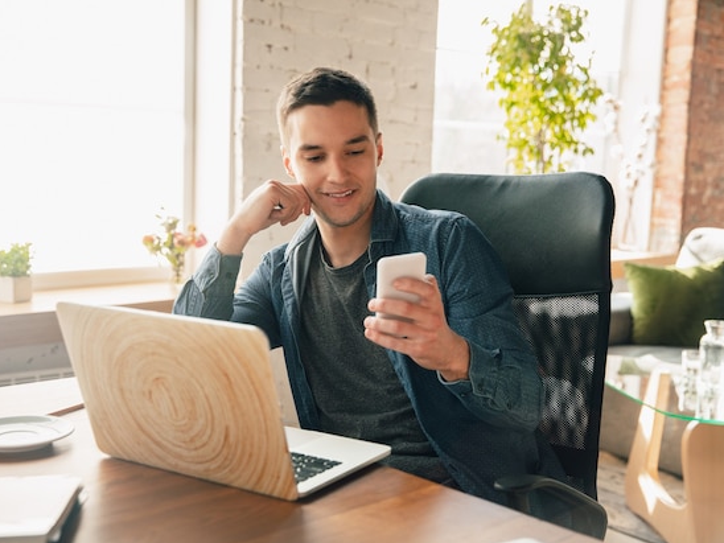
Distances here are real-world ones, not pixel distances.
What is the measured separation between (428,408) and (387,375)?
116 millimetres

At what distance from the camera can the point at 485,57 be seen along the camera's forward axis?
4.31 metres

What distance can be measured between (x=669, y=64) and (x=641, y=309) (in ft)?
6.48

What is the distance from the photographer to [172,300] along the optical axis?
2847mm

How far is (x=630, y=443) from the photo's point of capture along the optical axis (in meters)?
3.26

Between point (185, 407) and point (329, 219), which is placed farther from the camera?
point (329, 219)

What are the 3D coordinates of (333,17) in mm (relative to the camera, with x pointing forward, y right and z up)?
(3190, -104, 932)

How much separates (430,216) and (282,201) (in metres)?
0.29

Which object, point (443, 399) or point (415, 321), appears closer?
point (415, 321)

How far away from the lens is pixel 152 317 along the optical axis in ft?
3.31

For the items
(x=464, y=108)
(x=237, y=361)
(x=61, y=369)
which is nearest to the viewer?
(x=237, y=361)

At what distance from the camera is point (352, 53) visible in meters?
3.25

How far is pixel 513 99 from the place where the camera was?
4.06 m

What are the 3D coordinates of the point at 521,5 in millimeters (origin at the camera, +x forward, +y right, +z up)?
(4164, 762, 1271)

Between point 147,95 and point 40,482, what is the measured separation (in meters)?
2.31

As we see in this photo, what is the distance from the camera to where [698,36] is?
483cm

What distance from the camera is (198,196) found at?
10.6ft

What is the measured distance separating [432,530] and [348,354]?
2.17 ft

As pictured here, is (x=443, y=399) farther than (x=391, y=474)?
Yes

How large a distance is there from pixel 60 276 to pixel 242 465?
2.13 meters

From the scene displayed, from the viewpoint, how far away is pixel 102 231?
307cm

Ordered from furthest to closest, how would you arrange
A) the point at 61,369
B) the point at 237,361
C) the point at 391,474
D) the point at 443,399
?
the point at 61,369 → the point at 443,399 → the point at 391,474 → the point at 237,361

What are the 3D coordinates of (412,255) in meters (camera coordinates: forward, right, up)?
(1.13, 0.07, 0.02)
